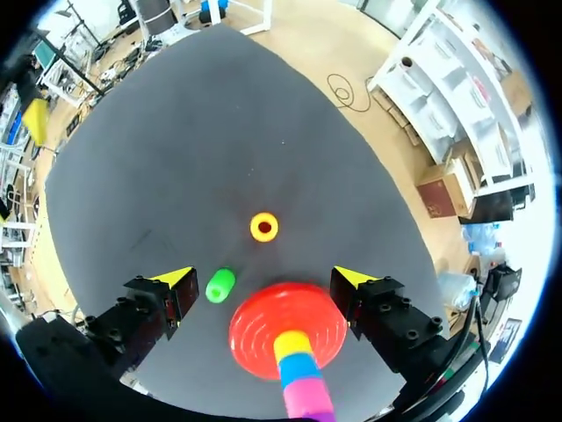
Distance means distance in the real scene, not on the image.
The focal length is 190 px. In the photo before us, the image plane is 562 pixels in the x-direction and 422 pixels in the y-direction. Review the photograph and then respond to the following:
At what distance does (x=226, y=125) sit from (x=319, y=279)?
258 mm

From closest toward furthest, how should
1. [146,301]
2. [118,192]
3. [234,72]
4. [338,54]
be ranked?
[146,301]
[118,192]
[234,72]
[338,54]

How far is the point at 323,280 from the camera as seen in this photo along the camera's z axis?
0.24 metres

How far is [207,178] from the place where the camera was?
24.4 centimetres

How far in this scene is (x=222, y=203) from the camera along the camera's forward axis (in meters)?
0.24

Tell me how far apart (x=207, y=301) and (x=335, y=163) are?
0.27 m

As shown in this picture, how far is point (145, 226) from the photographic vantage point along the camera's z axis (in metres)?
0.23

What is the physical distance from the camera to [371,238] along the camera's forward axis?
0.25 metres

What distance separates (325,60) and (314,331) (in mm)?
1688

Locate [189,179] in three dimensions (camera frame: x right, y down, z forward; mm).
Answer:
(-114, -36, 243)

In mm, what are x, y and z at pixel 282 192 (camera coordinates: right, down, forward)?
(16, -17, 248)

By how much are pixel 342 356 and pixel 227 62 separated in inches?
22.31

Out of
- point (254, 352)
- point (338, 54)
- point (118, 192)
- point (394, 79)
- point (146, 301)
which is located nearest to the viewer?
point (146, 301)

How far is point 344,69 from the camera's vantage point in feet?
3.70

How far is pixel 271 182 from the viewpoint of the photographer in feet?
0.82

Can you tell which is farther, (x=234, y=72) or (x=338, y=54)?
(x=338, y=54)

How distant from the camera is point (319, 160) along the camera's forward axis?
0.838ft

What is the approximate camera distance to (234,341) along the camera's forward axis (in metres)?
0.20

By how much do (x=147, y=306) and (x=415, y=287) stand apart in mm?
390

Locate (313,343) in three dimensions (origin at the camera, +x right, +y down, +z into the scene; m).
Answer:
(0.061, 0.193, 0.203)

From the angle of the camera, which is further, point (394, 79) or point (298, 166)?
point (394, 79)

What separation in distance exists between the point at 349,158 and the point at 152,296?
0.28 m
